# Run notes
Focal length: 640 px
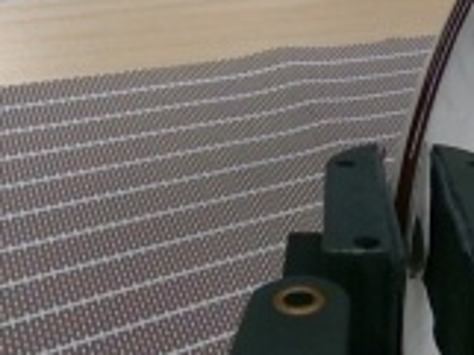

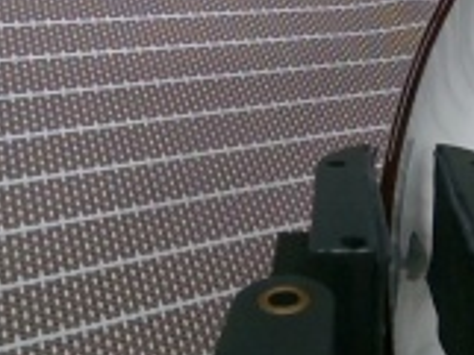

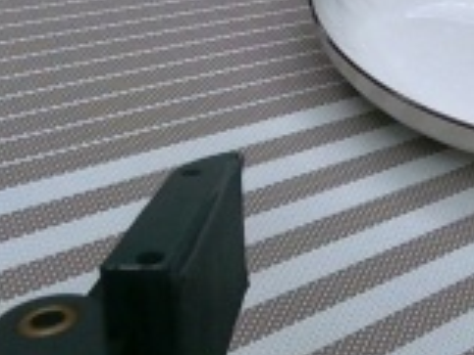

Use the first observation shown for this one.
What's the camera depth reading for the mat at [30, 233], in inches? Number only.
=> 8.7
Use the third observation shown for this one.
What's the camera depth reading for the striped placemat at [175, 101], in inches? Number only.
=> 11.0
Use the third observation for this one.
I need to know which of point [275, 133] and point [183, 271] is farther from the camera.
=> point [275, 133]
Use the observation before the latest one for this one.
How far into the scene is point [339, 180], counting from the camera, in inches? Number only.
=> 3.6
